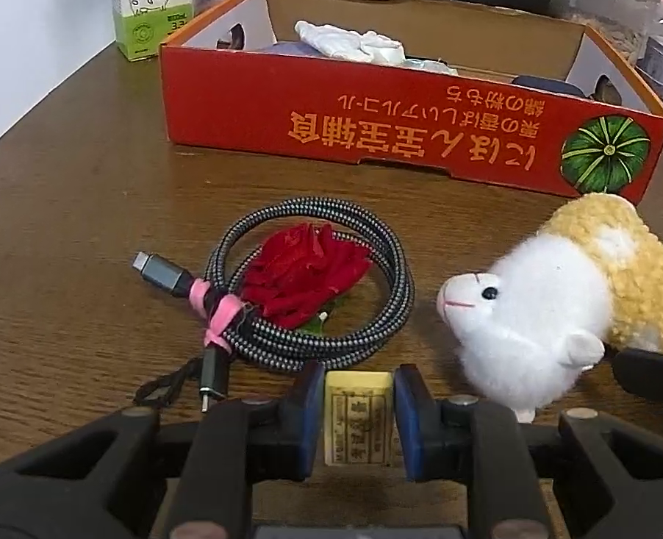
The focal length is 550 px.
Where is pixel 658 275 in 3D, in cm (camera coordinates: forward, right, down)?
(19.3, 13.1, 0.4)

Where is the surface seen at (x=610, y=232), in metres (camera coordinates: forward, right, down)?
(0.204, 0.114, -0.014)

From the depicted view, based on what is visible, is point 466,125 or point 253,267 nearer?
point 253,267

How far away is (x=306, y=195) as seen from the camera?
0.31 metres

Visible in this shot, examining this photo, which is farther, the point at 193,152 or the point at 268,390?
the point at 193,152

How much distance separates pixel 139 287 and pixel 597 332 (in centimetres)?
19.9

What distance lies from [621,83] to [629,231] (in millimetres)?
217

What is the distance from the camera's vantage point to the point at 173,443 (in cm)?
9.7

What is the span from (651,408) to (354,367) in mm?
130

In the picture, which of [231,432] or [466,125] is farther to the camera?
[466,125]

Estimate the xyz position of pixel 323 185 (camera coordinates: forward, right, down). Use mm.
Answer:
(322, -5, -49)

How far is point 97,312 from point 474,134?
228 mm

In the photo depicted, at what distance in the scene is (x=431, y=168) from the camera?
13.45 inches

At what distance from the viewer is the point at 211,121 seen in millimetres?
335

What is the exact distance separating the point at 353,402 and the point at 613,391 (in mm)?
136

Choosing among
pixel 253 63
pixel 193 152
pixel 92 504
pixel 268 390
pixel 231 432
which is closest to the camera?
pixel 92 504

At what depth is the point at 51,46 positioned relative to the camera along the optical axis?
64.3 cm

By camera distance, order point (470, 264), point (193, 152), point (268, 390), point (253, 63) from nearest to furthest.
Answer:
point (268, 390) < point (470, 264) < point (253, 63) < point (193, 152)

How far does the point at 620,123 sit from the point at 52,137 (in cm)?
38.7

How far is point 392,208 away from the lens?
30.7 cm

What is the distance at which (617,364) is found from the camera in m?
0.18

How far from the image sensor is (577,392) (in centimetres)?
20.9

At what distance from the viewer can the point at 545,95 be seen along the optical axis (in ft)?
0.93
